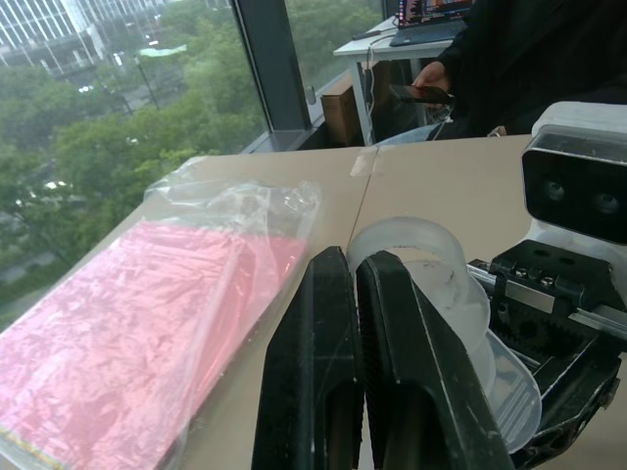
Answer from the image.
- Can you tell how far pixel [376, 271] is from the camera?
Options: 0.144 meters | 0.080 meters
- 0.080 meters
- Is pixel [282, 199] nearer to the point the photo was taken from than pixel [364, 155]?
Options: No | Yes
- Yes
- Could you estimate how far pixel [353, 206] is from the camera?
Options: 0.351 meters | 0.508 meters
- 0.508 meters
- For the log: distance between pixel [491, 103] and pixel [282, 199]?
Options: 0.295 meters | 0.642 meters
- 0.642 meters
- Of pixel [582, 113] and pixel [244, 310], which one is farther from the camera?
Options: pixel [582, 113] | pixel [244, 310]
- pixel [244, 310]
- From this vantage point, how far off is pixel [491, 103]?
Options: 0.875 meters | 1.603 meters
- 0.875 meters
